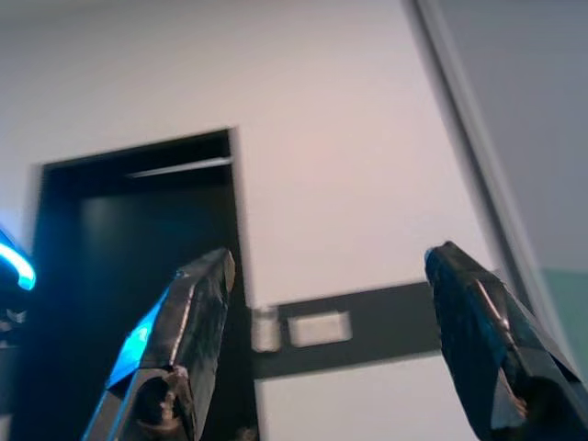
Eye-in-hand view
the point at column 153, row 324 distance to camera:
0.071 m
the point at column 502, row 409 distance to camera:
0.067 m
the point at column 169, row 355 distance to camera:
0.068 m
